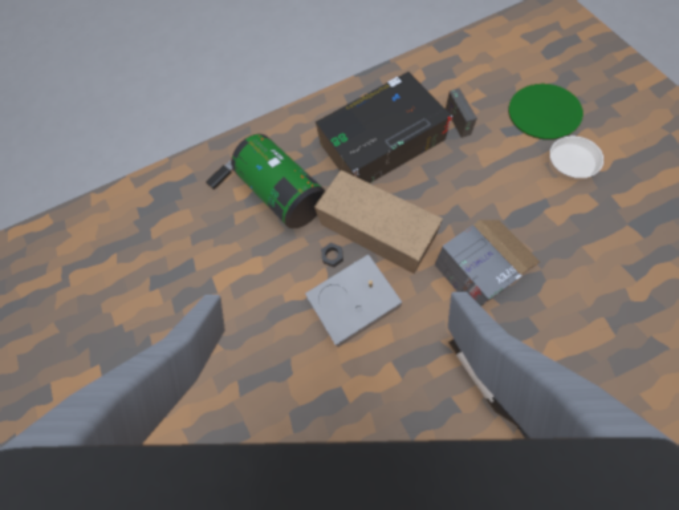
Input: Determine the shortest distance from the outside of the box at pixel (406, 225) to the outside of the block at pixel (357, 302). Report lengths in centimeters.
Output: About 1.3 centimetres
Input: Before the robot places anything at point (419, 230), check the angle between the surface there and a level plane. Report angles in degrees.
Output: About 0°
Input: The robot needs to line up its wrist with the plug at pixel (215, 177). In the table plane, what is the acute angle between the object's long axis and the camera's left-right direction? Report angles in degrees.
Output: About 50°
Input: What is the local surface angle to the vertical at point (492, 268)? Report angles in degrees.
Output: About 90°
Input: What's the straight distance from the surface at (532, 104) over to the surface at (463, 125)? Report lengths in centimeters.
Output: About 11.4 centimetres
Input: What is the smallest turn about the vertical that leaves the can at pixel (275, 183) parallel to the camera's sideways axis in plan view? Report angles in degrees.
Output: About 48°
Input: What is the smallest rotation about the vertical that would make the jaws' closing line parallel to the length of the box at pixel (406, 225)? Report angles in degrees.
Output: About 33°
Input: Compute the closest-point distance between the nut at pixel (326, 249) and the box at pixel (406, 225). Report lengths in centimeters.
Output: About 1.7 centimetres
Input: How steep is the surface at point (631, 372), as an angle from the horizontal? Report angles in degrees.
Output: About 0°
